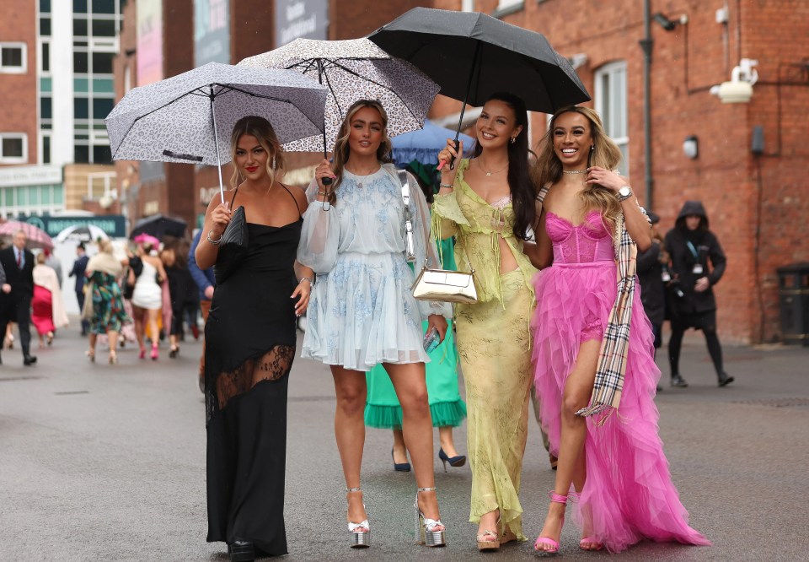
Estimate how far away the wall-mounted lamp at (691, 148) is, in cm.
2000.0
